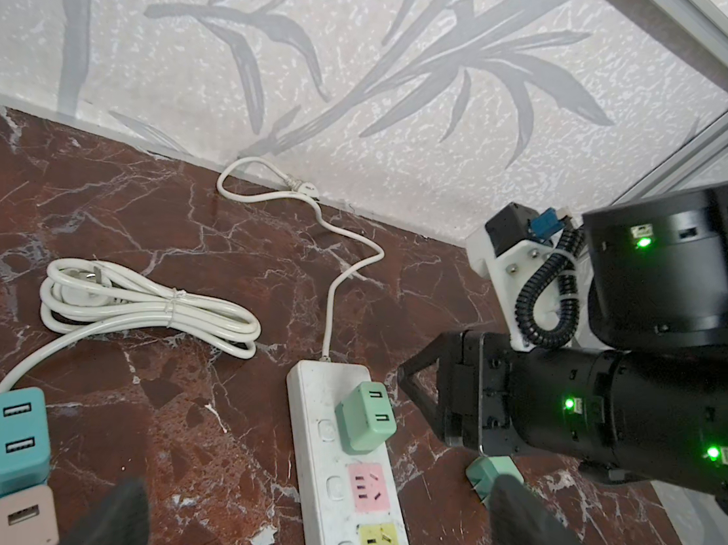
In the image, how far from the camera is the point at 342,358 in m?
0.471

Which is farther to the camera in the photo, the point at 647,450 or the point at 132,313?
the point at 132,313

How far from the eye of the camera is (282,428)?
0.390 meters

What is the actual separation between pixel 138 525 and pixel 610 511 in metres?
0.626

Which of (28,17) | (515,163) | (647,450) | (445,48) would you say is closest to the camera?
(647,450)

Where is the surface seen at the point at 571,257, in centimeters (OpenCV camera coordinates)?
(11.9, -0.9, 27.3)

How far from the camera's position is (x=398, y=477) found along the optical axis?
1.413ft

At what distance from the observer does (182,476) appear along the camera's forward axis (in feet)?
1.059

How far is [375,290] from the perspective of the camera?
1.841 ft

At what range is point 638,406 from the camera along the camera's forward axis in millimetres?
219

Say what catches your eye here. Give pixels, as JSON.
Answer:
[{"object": "coiled white cord", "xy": [148, 313]}]

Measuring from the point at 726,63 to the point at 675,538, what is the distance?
552 millimetres

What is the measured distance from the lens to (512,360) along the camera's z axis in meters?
0.280

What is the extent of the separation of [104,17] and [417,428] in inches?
19.83

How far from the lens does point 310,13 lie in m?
0.451

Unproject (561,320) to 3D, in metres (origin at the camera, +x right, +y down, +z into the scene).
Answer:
(0.116, 0.026, 0.280)

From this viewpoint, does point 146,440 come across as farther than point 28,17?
No

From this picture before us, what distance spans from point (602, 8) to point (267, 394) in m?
0.542
